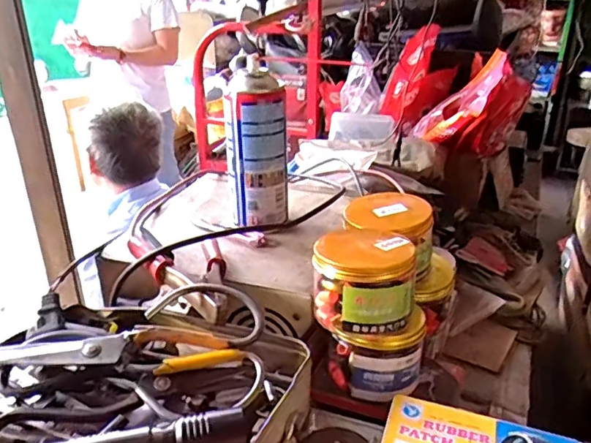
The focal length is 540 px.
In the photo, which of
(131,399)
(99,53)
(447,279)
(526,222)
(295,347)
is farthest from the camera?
(99,53)

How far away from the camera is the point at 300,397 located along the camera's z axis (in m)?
0.423

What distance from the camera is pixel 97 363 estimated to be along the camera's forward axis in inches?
15.40

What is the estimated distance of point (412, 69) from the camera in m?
1.051

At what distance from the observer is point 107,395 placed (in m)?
0.413

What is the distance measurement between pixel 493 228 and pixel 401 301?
0.597 m

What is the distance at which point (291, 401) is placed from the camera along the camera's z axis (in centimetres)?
41.6

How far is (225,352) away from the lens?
16.12 inches

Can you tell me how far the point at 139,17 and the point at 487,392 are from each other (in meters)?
1.943

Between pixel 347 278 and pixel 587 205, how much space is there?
6.116 feet

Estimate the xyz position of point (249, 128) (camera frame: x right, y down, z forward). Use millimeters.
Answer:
(-47, -94, 540)

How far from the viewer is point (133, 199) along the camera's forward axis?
4.197ft

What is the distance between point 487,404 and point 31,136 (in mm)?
548

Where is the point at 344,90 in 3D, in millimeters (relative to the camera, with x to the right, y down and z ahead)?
(99, -263, 1076)

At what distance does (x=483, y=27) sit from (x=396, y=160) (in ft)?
1.322

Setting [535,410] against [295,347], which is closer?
[295,347]

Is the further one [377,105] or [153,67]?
[153,67]

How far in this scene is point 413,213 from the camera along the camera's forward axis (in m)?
0.509

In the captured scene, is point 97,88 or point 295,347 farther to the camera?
point 97,88

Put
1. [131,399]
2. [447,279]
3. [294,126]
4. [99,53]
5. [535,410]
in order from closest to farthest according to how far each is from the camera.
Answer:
[131,399] → [447,279] → [294,126] → [535,410] → [99,53]

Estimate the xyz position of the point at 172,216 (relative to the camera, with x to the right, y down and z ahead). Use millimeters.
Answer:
(-146, -7, 641)

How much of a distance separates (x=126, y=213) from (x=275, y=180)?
2.638 ft

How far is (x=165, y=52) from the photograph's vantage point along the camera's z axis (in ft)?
6.714
